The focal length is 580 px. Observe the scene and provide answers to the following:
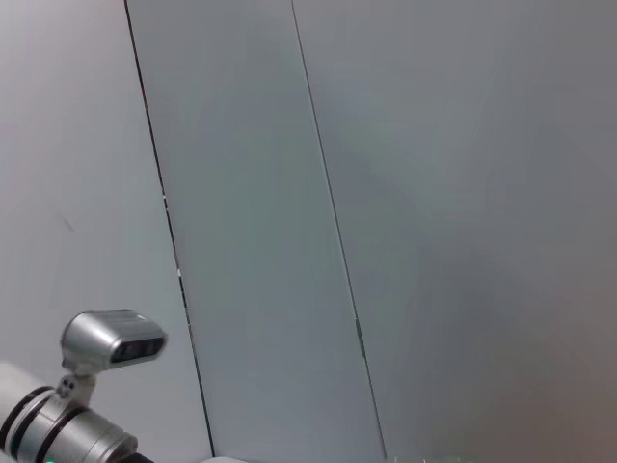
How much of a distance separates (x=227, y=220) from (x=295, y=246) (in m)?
0.15

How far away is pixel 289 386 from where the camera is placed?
32.08 inches

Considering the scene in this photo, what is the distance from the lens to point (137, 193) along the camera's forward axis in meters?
0.96

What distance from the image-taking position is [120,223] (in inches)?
36.97

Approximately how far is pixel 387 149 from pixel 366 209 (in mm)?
75

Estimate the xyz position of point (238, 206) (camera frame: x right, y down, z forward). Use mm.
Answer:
(-111, -38, 847)

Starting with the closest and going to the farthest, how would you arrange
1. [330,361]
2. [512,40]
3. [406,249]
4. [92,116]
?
[512,40], [406,249], [330,361], [92,116]

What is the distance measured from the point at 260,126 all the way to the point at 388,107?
22.1cm

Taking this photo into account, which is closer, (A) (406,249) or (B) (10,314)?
(A) (406,249)

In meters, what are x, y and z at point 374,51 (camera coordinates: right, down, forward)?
(0.064, -0.196, 0.633)

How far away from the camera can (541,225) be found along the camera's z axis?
0.52 meters

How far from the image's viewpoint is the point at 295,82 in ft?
2.39

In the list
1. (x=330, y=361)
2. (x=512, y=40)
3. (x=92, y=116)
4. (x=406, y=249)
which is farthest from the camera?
(x=92, y=116)

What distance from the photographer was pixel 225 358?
92.5 cm

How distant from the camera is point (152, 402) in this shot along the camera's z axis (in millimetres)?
935

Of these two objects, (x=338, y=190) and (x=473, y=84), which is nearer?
(x=473, y=84)

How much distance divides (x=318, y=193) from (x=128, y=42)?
0.49 m

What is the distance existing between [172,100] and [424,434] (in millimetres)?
627

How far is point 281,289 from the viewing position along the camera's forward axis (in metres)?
0.80

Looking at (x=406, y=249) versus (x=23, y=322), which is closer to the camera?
(x=406, y=249)

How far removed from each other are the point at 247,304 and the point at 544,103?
0.51 metres

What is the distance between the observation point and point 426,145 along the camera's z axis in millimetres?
599

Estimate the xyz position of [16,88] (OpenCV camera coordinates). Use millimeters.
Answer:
(-439, -213, 867)
